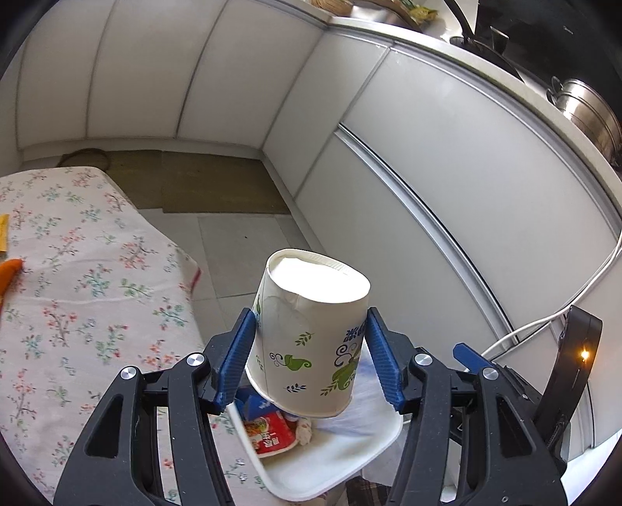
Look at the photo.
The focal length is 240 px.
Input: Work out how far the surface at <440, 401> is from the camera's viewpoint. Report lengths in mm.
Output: Somewhere near 52 mm.
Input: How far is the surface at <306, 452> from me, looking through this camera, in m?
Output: I'd say 0.327 m.
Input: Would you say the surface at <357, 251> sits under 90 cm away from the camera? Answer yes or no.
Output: yes
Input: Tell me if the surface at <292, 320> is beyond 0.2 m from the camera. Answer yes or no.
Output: no
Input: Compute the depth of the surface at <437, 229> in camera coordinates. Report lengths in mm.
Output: The camera is 449 mm from the surface at <437, 229>.
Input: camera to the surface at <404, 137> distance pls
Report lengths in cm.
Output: About 48.4 cm.
